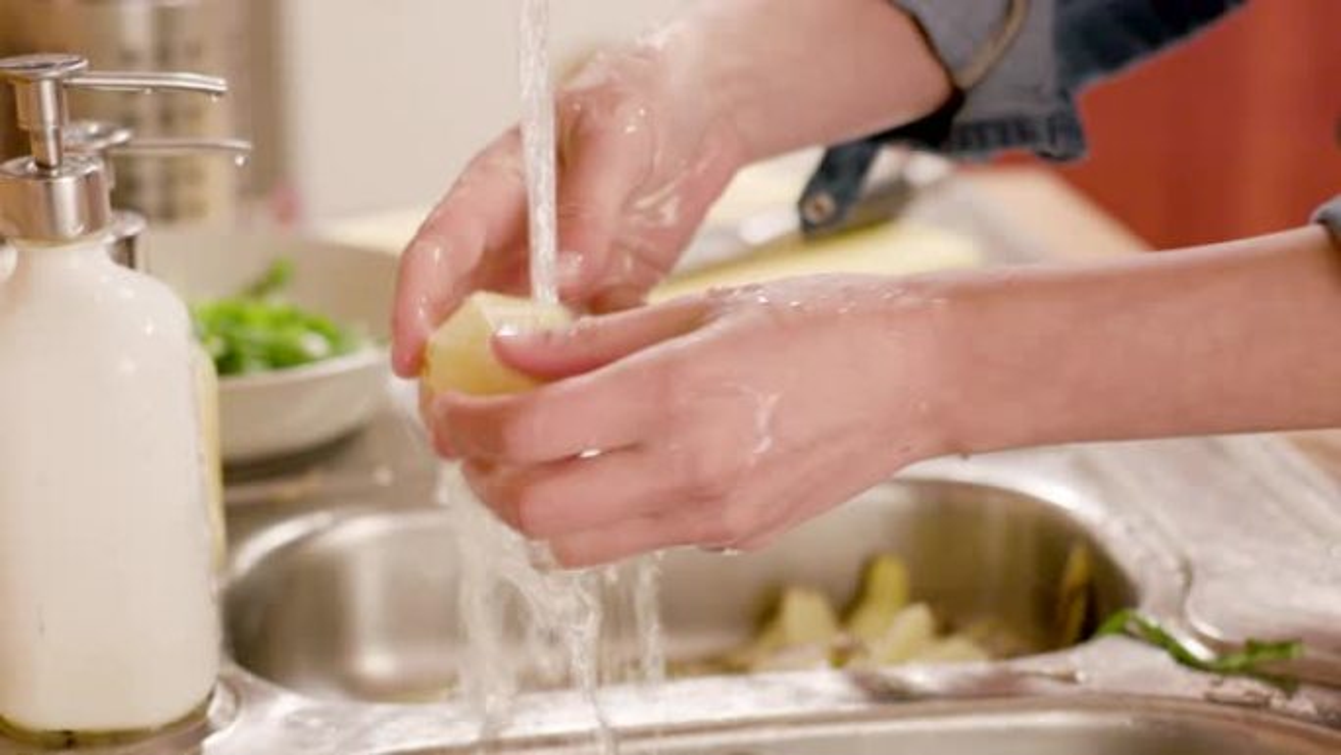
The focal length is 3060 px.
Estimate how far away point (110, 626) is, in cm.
89.1
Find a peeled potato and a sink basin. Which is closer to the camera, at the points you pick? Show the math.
Peeled potato: at (473, 344), depth: about 87.2 cm
Sink basin: at (712, 604), depth: about 112.3 cm
Comparison: 87.2 < 112.3
Closer to the camera: peeled potato
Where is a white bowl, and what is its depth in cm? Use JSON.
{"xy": [312, 287], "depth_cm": 125.7}
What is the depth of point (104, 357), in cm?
87.4
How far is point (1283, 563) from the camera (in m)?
1.031
